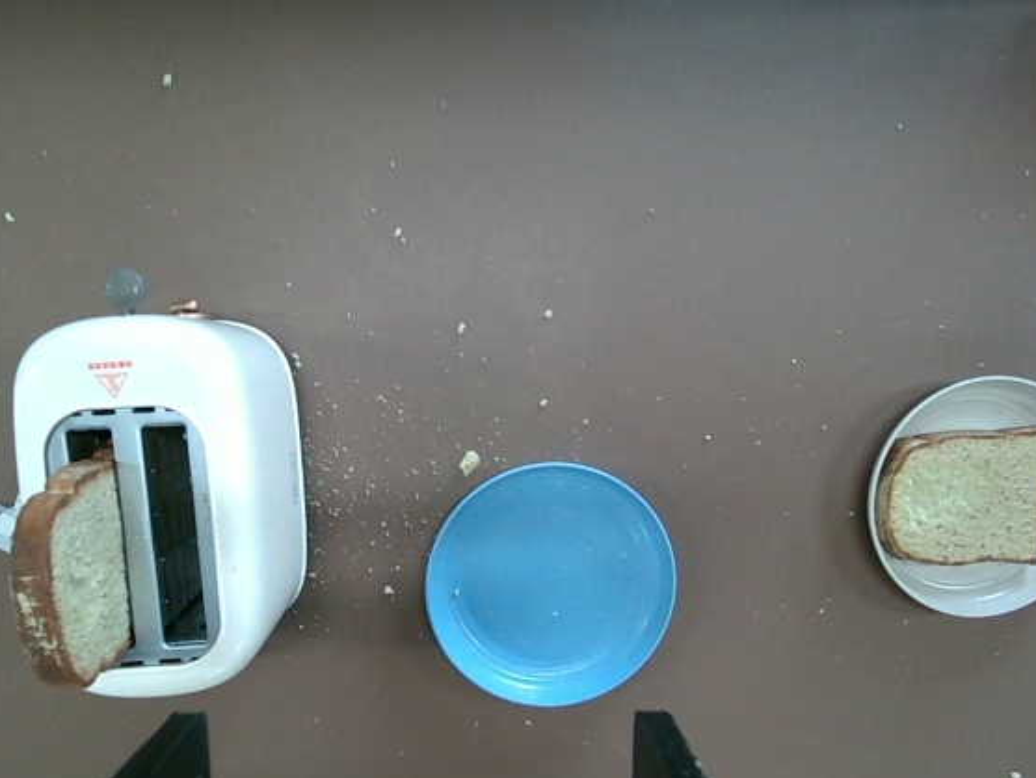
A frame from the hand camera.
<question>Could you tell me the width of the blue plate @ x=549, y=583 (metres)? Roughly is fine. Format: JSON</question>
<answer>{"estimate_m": 0.20}</answer>
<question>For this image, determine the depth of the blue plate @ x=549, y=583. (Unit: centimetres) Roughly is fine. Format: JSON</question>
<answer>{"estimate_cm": 58}</answer>
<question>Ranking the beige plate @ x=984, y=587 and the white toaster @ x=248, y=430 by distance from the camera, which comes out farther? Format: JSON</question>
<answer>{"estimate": "beige plate"}</answer>
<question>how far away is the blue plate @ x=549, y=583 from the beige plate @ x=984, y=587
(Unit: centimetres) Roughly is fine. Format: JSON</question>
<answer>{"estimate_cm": 37}</answer>
